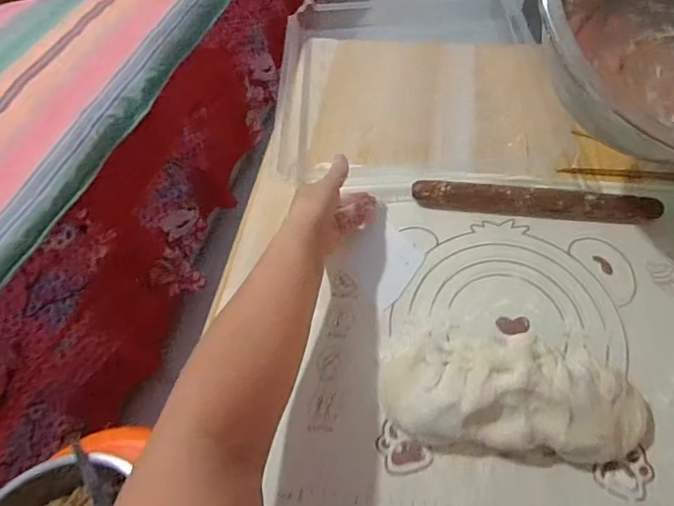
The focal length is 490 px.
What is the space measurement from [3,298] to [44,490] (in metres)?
0.247

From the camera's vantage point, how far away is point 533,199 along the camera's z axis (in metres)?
0.545

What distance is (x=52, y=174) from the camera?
2.497 ft

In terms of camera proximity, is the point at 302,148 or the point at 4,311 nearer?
the point at 302,148

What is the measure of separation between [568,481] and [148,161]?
0.830 m

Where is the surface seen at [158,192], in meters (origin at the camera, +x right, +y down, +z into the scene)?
(-0.337, -0.122, 0.981)

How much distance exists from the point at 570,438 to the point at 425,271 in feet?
0.696

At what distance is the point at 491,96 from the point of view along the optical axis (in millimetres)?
672

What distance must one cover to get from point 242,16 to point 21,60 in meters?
0.473

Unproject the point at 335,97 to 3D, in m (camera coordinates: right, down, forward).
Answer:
(0.000, -0.234, 0.711)

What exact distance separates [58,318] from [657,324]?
0.814 meters

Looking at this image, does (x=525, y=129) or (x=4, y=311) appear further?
(x=4, y=311)

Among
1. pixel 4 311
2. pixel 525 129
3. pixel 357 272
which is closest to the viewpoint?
pixel 357 272

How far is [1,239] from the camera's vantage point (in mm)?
707

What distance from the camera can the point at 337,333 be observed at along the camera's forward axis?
51.8cm

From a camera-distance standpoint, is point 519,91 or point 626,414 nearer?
point 626,414

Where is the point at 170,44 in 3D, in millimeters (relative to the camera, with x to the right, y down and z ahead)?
(-314, -403, 939)

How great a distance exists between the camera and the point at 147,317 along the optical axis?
39.25 inches

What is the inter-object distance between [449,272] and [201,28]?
2.612 ft

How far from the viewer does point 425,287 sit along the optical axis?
20.91 inches

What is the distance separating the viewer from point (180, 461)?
32.1 cm

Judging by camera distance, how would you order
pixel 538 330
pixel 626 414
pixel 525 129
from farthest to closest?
pixel 525 129, pixel 538 330, pixel 626 414

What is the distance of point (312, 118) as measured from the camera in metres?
0.685
